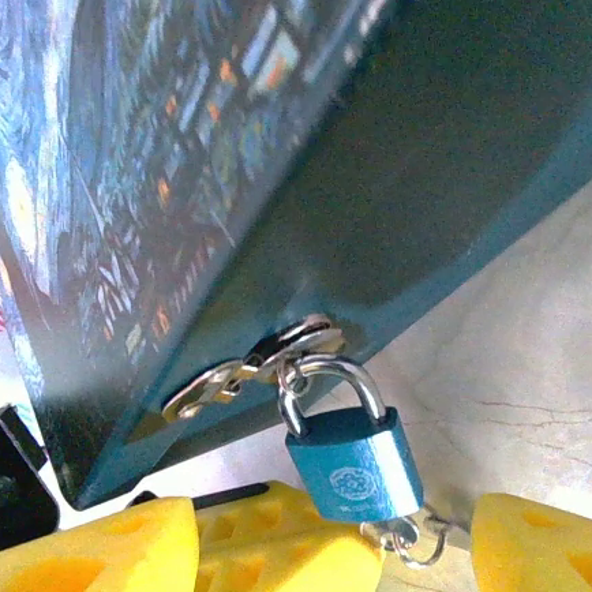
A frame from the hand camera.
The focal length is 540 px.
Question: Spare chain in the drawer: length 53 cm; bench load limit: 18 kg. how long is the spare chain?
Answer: 53 cm

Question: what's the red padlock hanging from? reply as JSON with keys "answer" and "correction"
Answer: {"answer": "a metal hasp", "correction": "the padlock is blue, not red"}

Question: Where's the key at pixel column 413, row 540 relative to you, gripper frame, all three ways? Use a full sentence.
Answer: The TCP reaches the key at pixel column 413, row 540 after a tool-frame translation of 0.021 meters to the right, 0.034 meters down and 0.026 meters forward.

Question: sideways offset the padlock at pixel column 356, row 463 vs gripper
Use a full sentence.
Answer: The side-to-side move that centers the gripper on the padlock at pixel column 356, row 463 is 0.005 meters to the right.

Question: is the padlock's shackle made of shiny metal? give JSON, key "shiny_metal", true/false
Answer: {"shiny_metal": true}

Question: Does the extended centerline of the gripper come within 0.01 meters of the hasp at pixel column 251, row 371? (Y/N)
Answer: N

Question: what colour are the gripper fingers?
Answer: yellow

